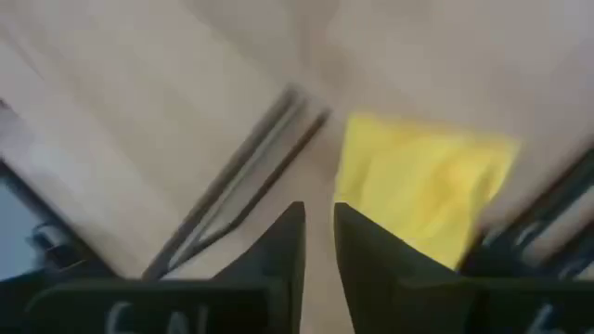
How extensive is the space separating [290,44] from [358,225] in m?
0.33

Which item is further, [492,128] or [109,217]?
[109,217]

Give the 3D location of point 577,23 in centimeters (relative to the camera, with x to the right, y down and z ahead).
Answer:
(28.5, -14.6, 30.2)

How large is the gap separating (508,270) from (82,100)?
51.7 centimetres

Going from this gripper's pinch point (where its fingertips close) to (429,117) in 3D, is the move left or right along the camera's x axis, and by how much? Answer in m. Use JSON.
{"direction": "right", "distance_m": 0.143}

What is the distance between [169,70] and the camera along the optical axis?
337mm

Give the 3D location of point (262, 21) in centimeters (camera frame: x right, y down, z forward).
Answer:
(-3.8, -16.8, 34.4)

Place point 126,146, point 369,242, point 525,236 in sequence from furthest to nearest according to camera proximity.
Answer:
1. point 126,146
2. point 525,236
3. point 369,242

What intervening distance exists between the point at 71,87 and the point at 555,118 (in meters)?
0.55

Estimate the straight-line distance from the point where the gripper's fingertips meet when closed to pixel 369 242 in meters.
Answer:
0.04

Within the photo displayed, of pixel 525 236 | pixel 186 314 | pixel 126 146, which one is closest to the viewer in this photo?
pixel 186 314

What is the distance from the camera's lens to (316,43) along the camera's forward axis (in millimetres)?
368

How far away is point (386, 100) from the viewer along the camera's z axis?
0.36 m

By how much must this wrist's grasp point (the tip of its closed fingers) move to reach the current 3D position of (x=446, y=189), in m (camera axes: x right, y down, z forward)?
(0.148, 0.004, 0.205)

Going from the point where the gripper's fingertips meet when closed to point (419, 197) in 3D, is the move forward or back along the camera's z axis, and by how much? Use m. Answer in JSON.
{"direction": "forward", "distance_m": 0.214}

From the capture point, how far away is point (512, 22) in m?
0.32

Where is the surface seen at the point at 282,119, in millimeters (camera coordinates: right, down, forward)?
(-14, -56, 348)

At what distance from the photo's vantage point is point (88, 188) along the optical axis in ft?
1.26

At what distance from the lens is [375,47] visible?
0.35 metres

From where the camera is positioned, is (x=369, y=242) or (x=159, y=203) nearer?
(x=369, y=242)

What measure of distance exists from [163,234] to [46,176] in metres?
0.19

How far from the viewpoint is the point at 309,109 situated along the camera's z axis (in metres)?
0.36

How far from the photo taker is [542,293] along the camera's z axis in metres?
0.04

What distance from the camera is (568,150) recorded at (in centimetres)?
31.3

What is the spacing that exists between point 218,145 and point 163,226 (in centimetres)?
12.7

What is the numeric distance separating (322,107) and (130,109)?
0.23 m

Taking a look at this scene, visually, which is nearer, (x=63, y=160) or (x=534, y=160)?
(x=534, y=160)
